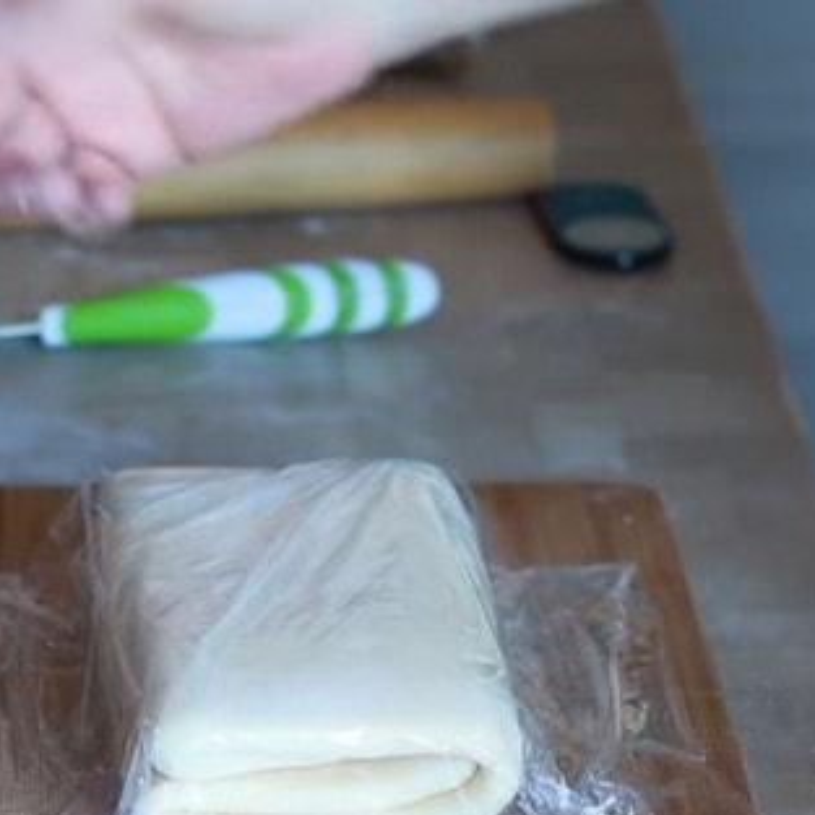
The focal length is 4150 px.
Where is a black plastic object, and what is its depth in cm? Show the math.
Location: (605, 225)
Opposite edges: (532, 204), (670, 246)
Apparent size = √((670 − 532)² + (246 − 204)²) = 144 px
True size ≈ 4.5 cm
Distance from the camera = focal length × true size ÷ apparent size = 4150 × 4.5 ÷ 144 = 129.7 cm
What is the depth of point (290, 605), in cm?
105.4
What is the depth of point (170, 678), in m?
1.037
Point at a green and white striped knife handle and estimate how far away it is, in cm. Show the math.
Location: (253, 305)
Opposite edges: (40, 326), (441, 290)
Apparent size = √((441 − 40)² + (326 − 290)²) = 403 px
True size ≈ 12.1 cm
Distance from the camera = focal length × true size ÷ apparent size = 4150 × 12.1 ÷ 403 = 124.6 cm
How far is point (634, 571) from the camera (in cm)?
114.1
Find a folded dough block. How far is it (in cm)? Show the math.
Location: (305, 654)
Opposite edges: (102, 493), (503, 805)
Apparent size = √((503 − 102)² + (805 − 493)²) = 508 px
True size ≈ 12.7 cm
Distance from the camera = focal length × true size ÷ apparent size = 4150 × 12.7 ÷ 508 = 103.8 cm
